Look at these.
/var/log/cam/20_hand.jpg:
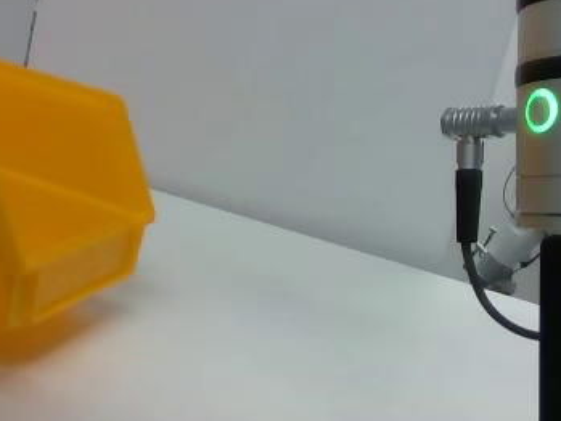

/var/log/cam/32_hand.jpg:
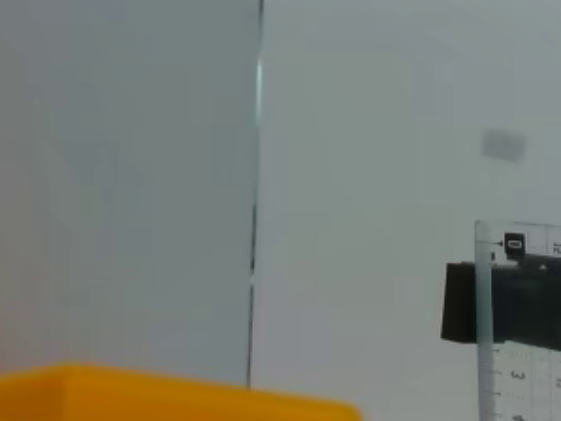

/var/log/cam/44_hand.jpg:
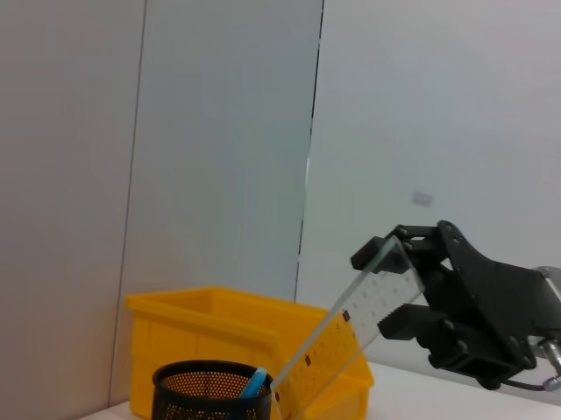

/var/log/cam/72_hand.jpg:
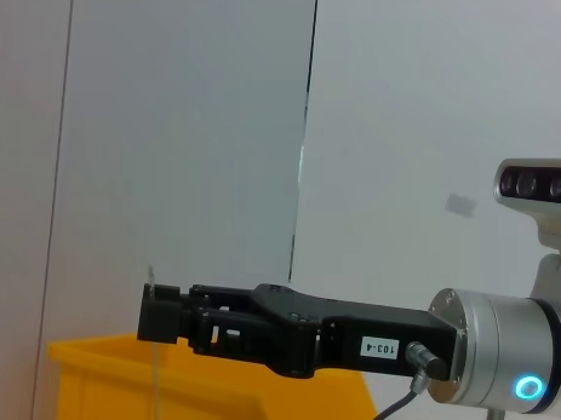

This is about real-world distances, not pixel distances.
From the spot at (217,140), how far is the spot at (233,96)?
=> About 5.6 centimetres, straight-line.
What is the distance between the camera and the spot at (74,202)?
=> About 58.4 centimetres from the camera.
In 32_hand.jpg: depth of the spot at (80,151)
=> It's 72.3 centimetres away.
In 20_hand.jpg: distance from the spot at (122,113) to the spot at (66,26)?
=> I get 36.2 centimetres.
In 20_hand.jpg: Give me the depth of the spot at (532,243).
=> I'd say 217.5 centimetres.
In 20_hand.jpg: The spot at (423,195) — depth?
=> Close to 83.8 centimetres.
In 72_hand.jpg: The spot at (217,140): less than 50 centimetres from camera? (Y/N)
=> N
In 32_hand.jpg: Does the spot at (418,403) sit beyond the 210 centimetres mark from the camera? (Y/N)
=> N
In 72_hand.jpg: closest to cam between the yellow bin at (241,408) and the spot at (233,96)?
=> I'd say the yellow bin at (241,408).
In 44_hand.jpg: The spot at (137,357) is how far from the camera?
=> That's 54.3 centimetres.
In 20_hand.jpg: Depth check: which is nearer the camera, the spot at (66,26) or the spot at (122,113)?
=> The closer one is the spot at (122,113).
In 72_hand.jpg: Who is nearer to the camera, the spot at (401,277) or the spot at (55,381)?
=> It's the spot at (55,381).
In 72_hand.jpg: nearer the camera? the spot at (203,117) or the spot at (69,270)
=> The spot at (69,270), I think.
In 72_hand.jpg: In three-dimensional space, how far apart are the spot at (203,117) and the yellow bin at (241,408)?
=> Roughly 36.5 centimetres.
